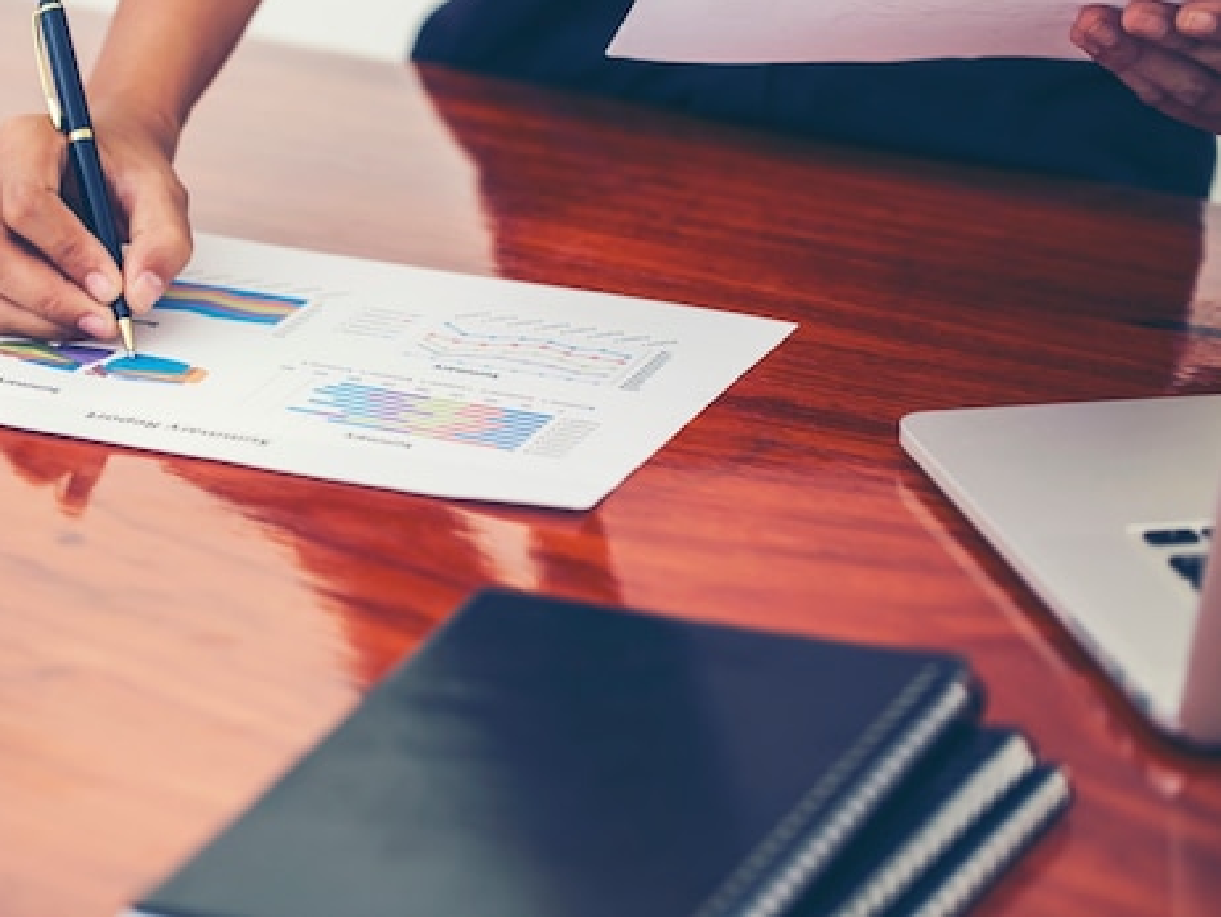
Width of the pen clip please. Report lengths in millimeters.
=> 5
Give me the longest visible dimension of the pen clip. Report lengths in millimeters.
=> 44
Could you estimate how far the pen clip is from the camera, in millimeters?
=> 1025
